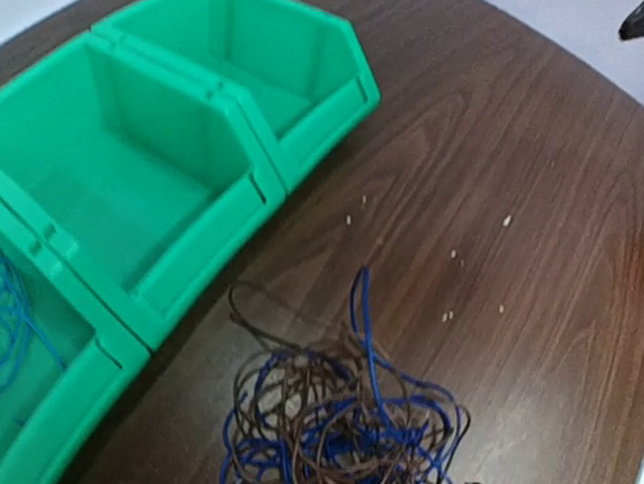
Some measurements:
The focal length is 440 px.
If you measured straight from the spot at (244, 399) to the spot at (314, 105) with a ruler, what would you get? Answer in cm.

About 23.5 centimeters.

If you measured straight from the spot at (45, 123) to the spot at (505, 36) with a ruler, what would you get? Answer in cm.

About 50.6 centimeters.

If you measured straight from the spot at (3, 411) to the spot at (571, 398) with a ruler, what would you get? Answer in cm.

About 35.4 centimeters.

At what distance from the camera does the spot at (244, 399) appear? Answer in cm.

About 22.5 centimeters.

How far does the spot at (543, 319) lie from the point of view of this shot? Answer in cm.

About 27.6 centimeters.

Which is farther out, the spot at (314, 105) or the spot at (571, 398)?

The spot at (314, 105).

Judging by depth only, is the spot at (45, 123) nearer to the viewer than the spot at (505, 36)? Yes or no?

Yes.

